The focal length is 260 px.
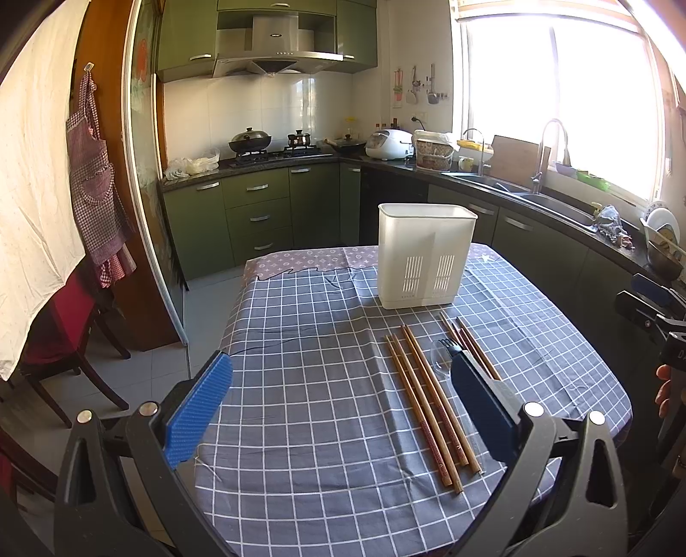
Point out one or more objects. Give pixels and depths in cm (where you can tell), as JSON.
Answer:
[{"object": "red chair", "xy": [56, 330]}, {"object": "blue-and-white checked tablecloth", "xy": [299, 406], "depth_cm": 27.0}, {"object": "white slotted utensil holder", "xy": [426, 256], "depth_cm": 36.9}, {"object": "clear plastic spoon", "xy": [440, 357]}]

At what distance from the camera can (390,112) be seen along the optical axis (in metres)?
1.867

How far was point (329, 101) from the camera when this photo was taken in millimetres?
2037

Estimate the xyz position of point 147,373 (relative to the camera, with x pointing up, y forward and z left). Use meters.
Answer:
(-0.496, 1.068, 1.034)

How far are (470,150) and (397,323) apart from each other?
1.529 meters

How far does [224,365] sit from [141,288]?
4.316ft

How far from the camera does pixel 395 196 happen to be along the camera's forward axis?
1424 millimetres

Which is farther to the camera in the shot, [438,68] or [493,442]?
[438,68]

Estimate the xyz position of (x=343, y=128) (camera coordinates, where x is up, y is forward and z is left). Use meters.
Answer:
(1.460, 2.230, -0.025)

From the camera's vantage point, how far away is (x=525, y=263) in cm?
82.7

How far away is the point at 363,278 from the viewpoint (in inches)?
19.68

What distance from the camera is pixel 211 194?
1502 mm

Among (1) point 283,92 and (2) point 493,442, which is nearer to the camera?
(2) point 493,442

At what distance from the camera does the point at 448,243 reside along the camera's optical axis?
360 millimetres

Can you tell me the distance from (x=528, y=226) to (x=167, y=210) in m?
1.917

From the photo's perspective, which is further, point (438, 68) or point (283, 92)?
point (283, 92)

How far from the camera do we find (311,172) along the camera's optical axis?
5.796 ft

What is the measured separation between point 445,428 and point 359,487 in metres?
0.112
